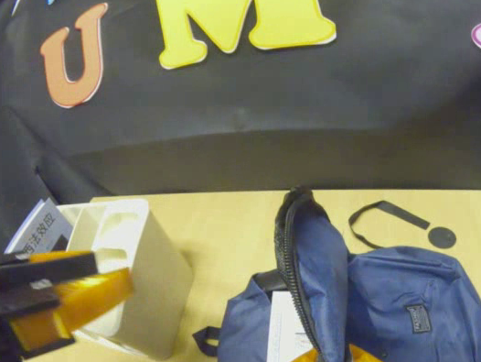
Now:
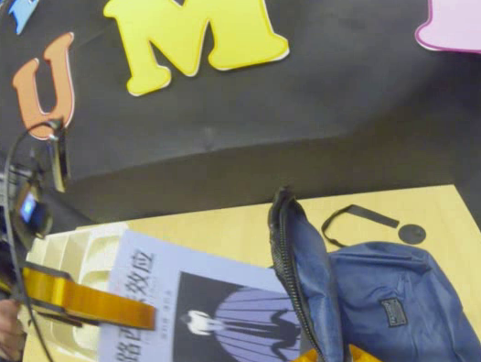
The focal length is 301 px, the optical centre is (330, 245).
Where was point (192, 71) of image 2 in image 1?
[230, 48]
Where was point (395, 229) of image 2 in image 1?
[425, 231]
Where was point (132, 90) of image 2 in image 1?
[164, 63]
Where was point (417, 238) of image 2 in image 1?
[447, 242]
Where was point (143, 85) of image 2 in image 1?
[176, 59]
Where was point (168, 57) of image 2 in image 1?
[206, 31]
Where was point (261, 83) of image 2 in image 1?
[303, 67]
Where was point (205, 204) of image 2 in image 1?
[230, 186]
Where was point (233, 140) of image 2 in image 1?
[267, 123]
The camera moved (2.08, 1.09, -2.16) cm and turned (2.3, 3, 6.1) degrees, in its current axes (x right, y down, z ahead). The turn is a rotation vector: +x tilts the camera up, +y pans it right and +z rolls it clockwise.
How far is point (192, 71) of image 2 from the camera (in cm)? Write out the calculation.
Match in image 1: (230, 48)
Lens distortion: too large to triangulate
Depth by eye ≈ 43.5 cm
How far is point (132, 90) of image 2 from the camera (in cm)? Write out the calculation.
Match in image 1: (164, 63)
Lens distortion: too large to triangulate
Depth by eye ≈ 44.7 cm
